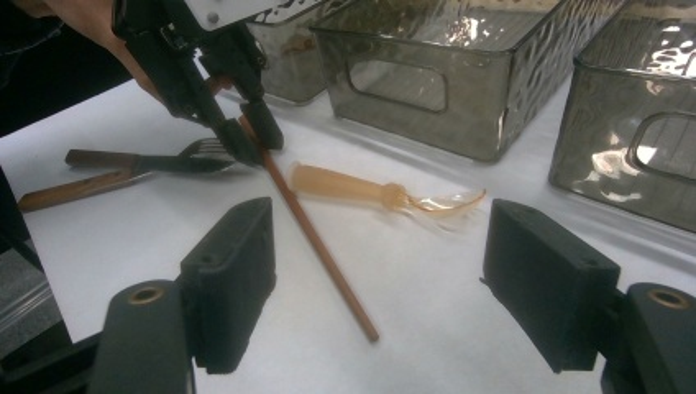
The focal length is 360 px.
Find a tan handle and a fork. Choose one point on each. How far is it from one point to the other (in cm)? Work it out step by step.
Tan handle: at (315, 181), depth ~ 24.5 cm
Fork: at (59, 194), depth ~ 29.5 cm
Difference across the image ~ 21.8 cm
Depth difference = 29.5 - 24.5 = 5.0 cm
Distance = sqrt(difference across the image**2 + depth difference**2) = sqrt(21.8**2 + 5.0**2) = 22.4 cm
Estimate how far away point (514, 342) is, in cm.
15.5
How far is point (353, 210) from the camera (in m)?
0.230
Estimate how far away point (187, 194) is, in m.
0.275
